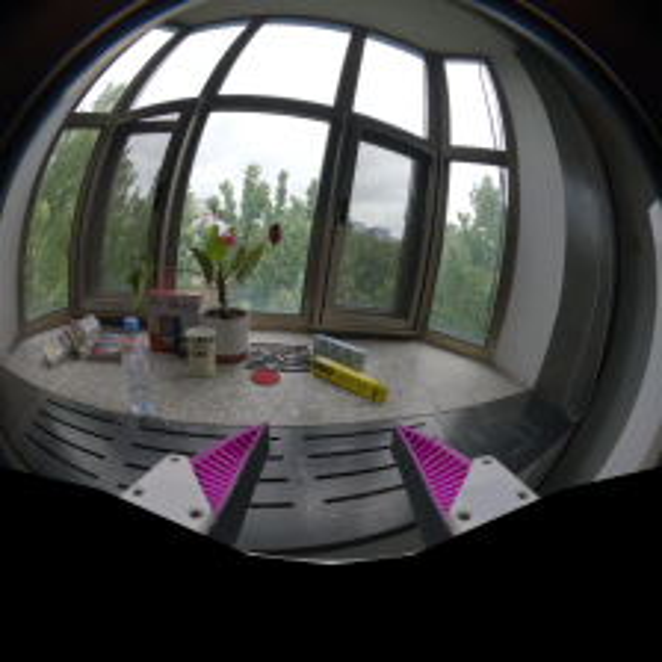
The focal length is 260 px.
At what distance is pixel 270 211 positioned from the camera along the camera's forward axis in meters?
1.080

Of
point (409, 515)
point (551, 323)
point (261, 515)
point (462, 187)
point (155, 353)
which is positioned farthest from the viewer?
point (462, 187)

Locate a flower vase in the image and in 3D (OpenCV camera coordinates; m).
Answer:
[226,332], at (-0.328, 0.007, 0.762)

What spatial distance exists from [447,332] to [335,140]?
3.906 feet

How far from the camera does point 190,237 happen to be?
1.005 metres

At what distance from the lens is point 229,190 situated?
0.990 meters

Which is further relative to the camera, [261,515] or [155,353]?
[155,353]

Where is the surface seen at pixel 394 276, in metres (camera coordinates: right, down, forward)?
(0.335, -0.285, 1.328)

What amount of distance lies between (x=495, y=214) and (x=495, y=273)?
320 millimetres

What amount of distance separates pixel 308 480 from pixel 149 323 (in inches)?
29.47

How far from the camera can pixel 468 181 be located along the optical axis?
43.82 inches

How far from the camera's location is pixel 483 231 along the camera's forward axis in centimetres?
112.2

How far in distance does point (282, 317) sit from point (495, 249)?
1.141m

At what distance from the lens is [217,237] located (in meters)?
0.778

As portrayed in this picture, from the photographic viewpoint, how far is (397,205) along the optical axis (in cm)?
120.6

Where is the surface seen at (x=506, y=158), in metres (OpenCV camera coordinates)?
(0.927, -0.908, 0.868)

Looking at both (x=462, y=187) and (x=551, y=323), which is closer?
(x=551, y=323)

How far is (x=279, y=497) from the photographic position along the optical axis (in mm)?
350
